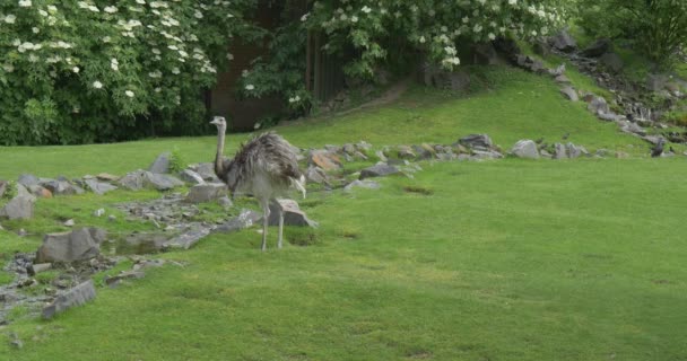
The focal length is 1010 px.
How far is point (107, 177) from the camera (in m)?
14.609
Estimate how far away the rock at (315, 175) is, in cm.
1514.8
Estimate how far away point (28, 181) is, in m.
13.750
